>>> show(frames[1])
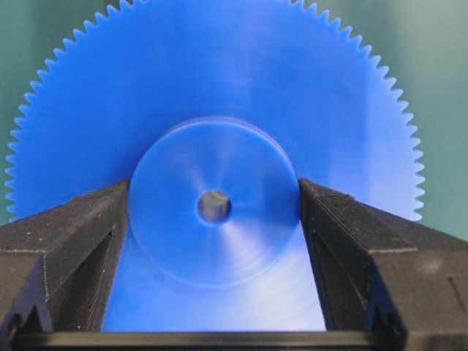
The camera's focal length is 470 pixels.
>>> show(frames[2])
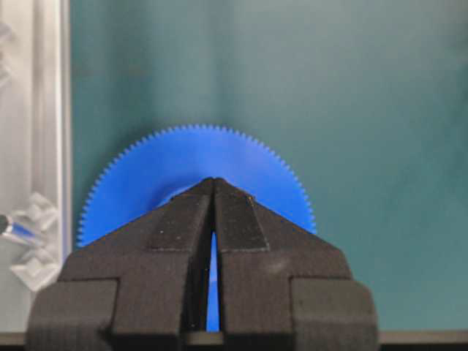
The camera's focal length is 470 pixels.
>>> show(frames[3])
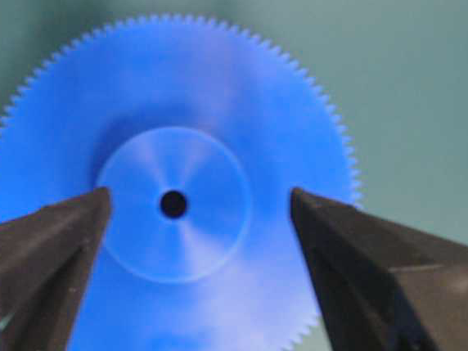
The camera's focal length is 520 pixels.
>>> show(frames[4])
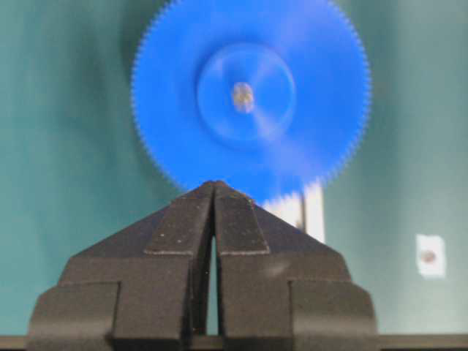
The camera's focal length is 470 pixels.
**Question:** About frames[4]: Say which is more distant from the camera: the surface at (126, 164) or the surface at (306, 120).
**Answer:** The more distant is the surface at (126, 164).

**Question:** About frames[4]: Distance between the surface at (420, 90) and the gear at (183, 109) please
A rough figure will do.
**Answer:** Just about 167 millimetres.

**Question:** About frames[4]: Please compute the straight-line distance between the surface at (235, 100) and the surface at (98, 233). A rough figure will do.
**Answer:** Roughly 165 millimetres in a straight line.

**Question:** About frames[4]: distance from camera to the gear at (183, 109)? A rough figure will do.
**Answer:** It's 284 millimetres away.

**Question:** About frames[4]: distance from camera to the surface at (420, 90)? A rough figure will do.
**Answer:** Estimated at 322 millimetres.

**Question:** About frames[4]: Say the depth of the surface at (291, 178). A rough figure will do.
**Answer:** The camera is 284 millimetres from the surface at (291, 178).

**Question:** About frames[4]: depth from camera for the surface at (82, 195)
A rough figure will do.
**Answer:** Estimated at 360 millimetres.

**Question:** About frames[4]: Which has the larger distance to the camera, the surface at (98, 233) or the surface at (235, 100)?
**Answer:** Probably the surface at (98, 233).

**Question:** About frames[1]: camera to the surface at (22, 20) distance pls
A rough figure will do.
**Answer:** It's 256 millimetres away.

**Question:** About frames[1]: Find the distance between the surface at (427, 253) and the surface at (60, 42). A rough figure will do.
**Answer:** Roughly 226 millimetres.

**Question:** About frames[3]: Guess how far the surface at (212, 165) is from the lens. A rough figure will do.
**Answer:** Approximately 205 millimetres.

